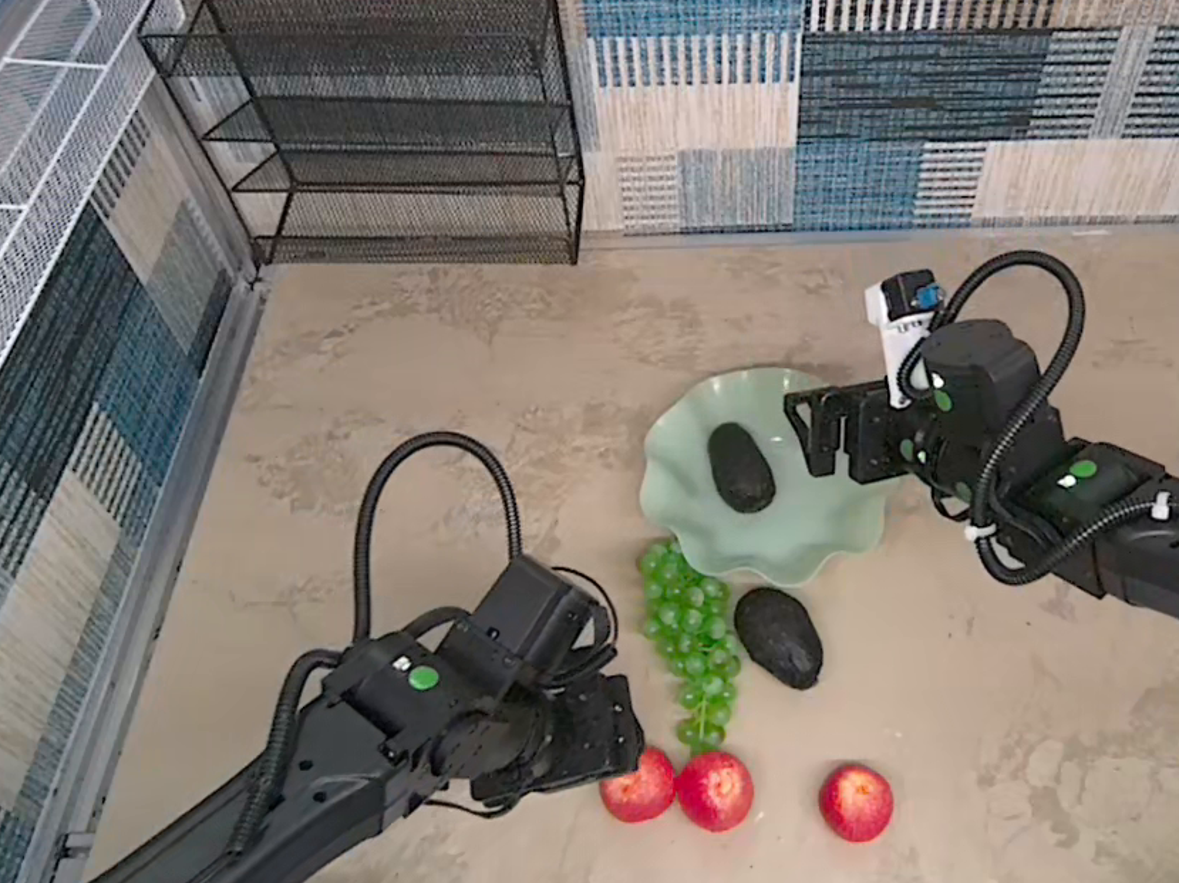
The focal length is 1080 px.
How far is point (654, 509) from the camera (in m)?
0.955
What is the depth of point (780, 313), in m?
1.182
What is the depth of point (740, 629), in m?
0.901
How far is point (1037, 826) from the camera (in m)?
0.836
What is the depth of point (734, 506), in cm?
97.9
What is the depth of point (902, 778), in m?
0.855
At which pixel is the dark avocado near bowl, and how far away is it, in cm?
(775, 627), 88.5 cm
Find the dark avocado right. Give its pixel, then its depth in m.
(744, 477), 0.986 m
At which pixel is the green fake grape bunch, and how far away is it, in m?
(693, 610), 0.892 m
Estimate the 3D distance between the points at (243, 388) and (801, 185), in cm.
63.6
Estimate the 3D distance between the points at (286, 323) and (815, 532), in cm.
62.3
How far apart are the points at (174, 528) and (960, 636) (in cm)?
75.1
